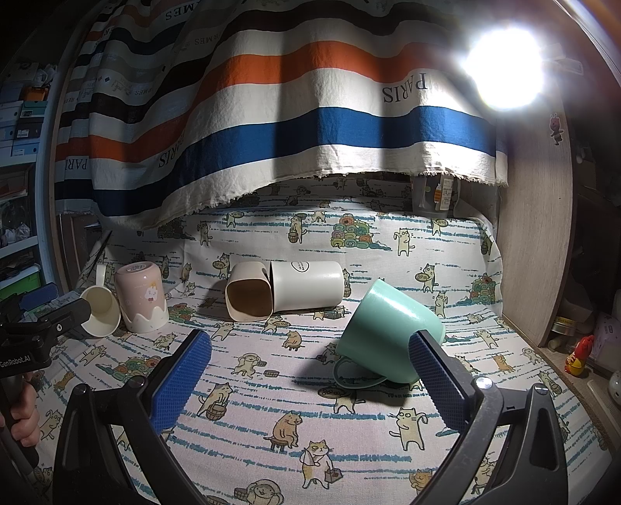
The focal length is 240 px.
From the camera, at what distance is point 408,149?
370 millimetres

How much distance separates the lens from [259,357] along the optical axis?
26.5cm

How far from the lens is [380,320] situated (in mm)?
203

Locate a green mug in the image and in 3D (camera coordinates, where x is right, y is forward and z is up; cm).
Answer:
(392, 334), at (7.3, 19.7, -6.5)

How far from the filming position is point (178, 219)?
0.465 m

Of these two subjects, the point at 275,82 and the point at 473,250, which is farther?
the point at 473,250

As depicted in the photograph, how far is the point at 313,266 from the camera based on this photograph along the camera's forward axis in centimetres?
37.1

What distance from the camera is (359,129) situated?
35.4 cm

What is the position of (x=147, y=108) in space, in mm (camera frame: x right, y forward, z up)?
(-403, 393, 378)

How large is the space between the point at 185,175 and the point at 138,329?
0.254 m

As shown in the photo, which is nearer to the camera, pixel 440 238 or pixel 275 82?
pixel 275 82

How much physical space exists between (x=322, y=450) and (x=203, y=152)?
1.324 ft

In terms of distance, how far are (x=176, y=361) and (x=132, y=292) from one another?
0.907 feet

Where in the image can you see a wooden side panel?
(536,249)

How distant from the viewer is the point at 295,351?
0.919 feet

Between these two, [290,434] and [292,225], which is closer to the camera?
[290,434]

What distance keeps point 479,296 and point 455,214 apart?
0.177m

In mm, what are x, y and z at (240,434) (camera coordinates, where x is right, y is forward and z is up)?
(-60, 157, -145)

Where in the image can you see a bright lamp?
(505, 66)

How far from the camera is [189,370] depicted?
3.26 inches
